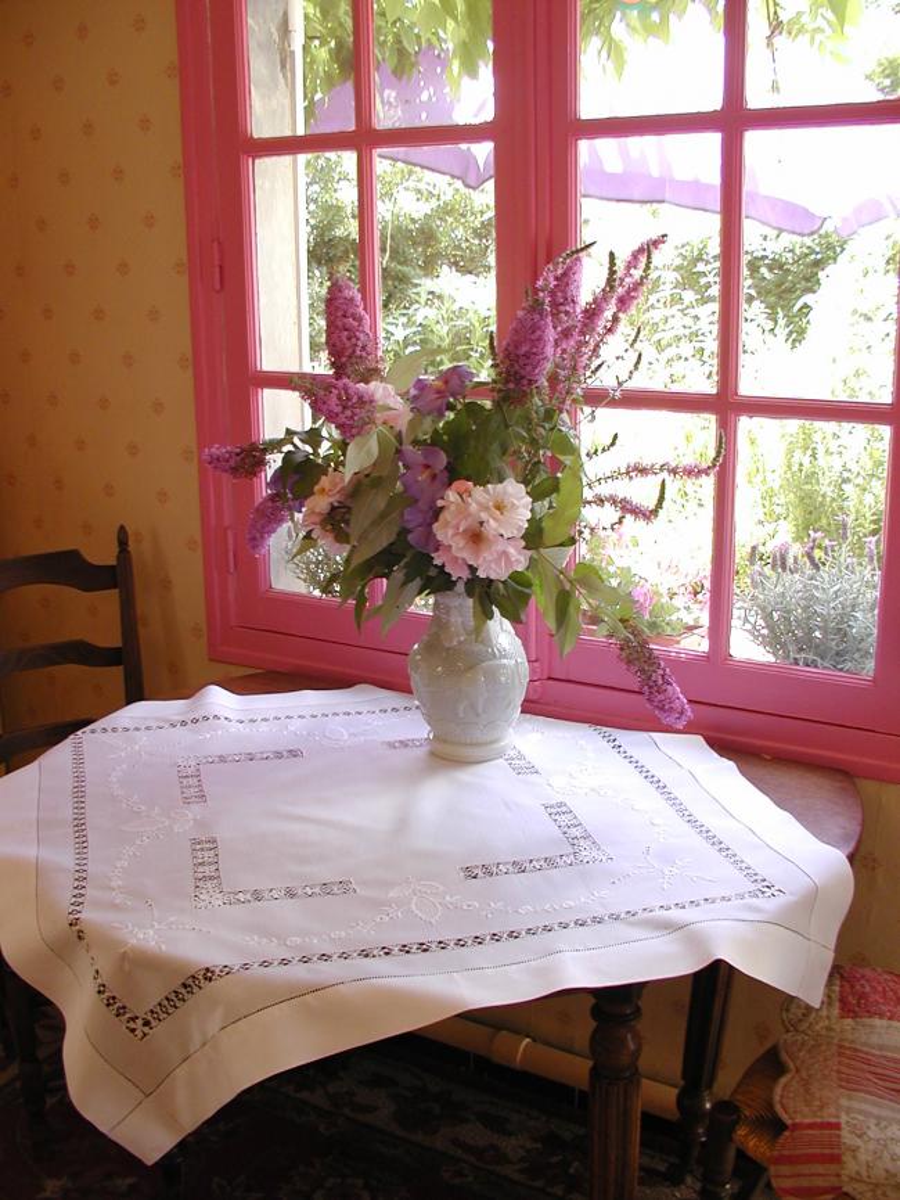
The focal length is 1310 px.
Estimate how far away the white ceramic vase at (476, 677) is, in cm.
190.3
